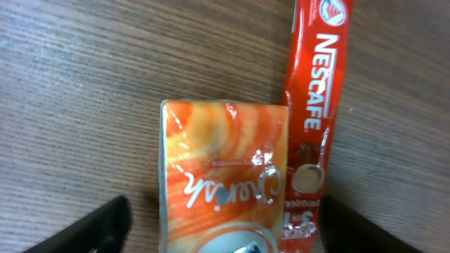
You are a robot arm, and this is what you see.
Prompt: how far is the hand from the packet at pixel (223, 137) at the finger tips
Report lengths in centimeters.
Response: About 3.2 centimetres straight-line.

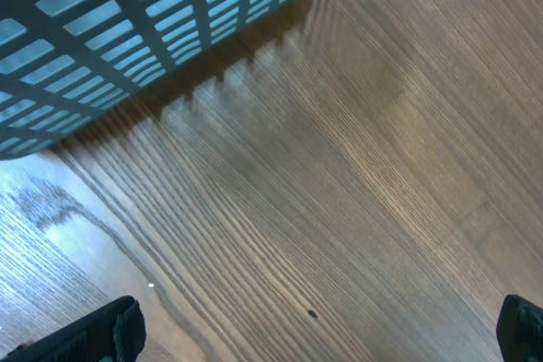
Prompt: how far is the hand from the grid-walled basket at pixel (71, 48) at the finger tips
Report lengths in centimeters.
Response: About 18.6 centimetres straight-line.

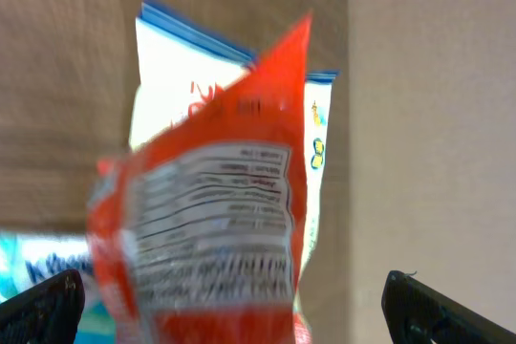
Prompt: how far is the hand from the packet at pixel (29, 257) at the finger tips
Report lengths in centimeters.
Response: About 8.0 centimetres straight-line.

